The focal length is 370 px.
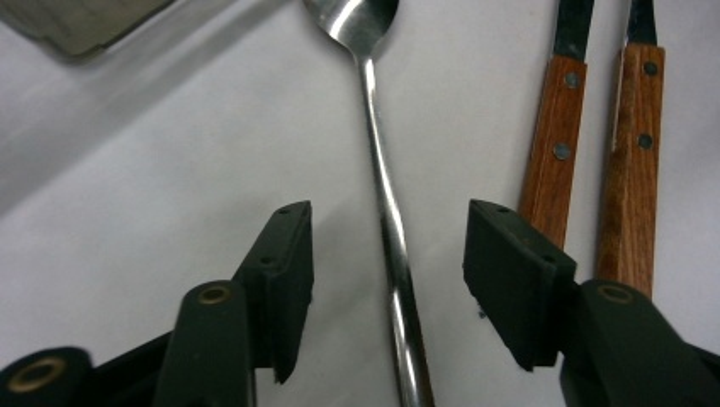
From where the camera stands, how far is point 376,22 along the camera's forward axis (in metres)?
0.134

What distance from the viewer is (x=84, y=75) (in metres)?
0.121

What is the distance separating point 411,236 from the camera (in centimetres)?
12.7

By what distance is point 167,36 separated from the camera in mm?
126

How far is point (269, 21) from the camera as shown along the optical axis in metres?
0.131

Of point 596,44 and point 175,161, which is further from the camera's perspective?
point 596,44

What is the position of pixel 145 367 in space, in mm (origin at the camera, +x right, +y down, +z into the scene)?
(-36, 27, 61)

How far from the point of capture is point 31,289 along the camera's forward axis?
0.365ft

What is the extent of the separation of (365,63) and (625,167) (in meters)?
0.097

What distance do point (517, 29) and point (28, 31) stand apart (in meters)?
0.172

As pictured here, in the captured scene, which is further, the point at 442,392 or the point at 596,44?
the point at 596,44

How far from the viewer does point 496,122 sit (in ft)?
0.447

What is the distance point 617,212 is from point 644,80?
0.049 m

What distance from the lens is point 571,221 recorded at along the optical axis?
0.133 meters

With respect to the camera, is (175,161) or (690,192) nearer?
(175,161)

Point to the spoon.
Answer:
(382, 182)

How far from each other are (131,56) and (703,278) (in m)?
0.221

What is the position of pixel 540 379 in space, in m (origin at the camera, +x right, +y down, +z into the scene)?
(0.062, 0.060, 0.125)
